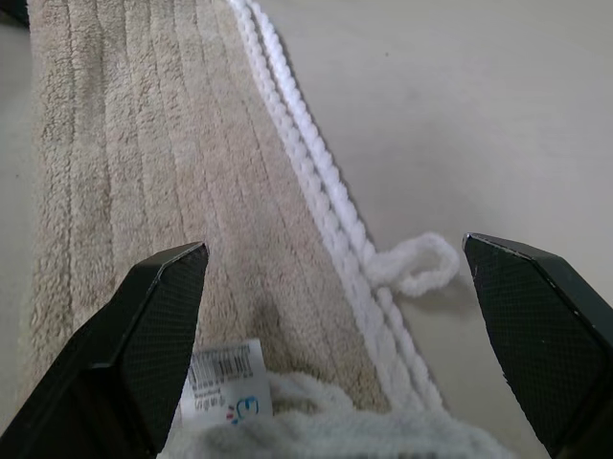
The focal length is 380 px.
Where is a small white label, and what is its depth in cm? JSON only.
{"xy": [226, 381], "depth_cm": 10.4}
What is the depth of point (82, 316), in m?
0.116
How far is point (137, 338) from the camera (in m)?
0.061
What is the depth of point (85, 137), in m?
0.161
